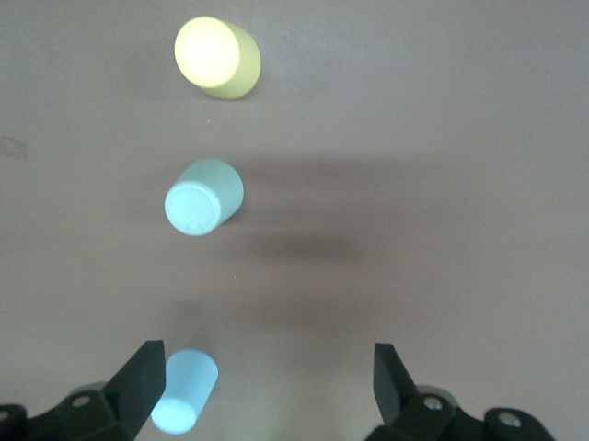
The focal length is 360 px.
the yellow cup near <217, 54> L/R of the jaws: left
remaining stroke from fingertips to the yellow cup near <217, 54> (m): 0.163
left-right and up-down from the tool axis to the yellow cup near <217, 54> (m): left 0.056, up 0.186
